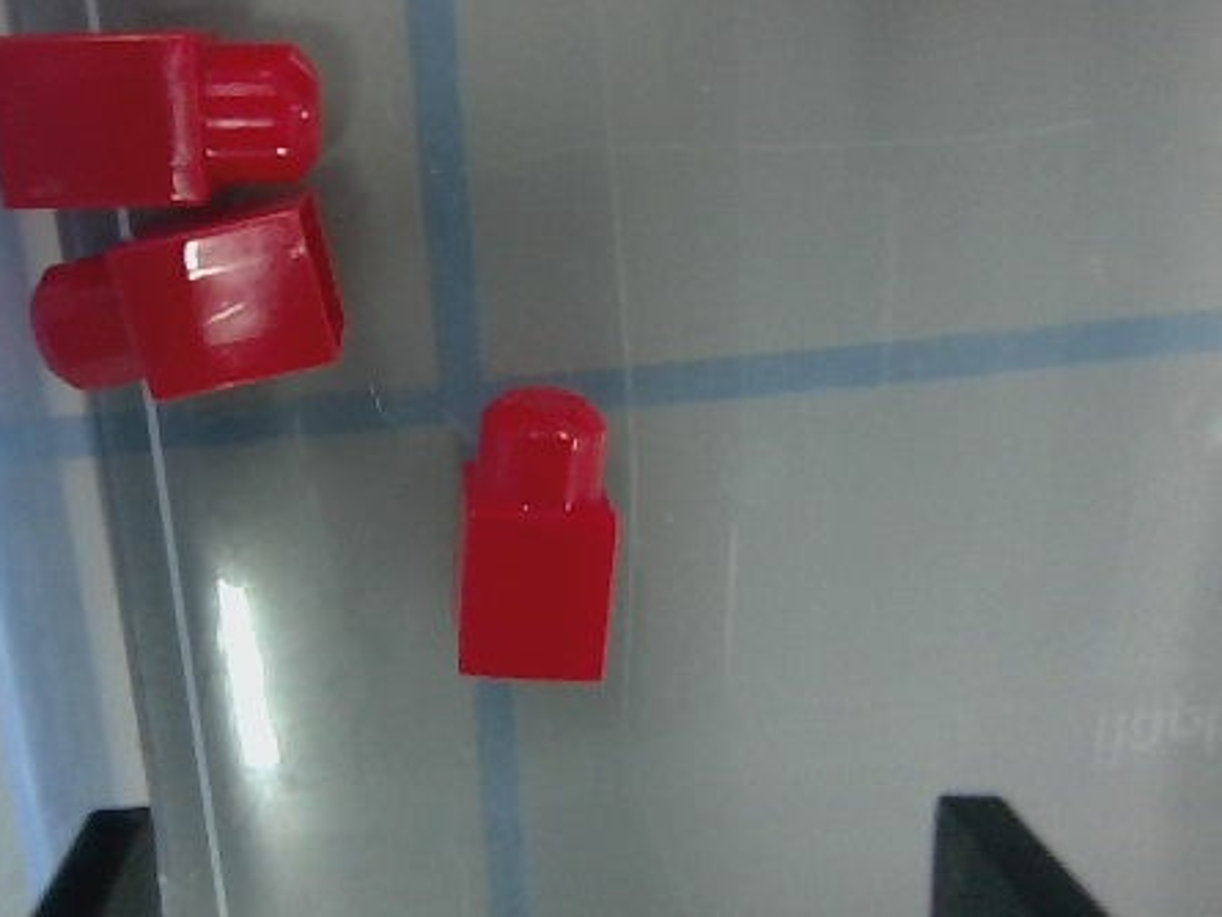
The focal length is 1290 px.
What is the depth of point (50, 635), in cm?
27.3
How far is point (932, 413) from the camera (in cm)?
30.3
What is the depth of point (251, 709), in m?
0.32
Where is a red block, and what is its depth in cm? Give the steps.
Position in the image: (536, 539)
Edges: (529, 680), (551, 387)
Apparent size = sqrt((551 - 529)^2 + (680 - 387)^2) = 294 px
Physical size: about 6.3 cm
Distance = focal length * physical size / apparent size = 1290 * 6.3 / 294 = 27.6 cm
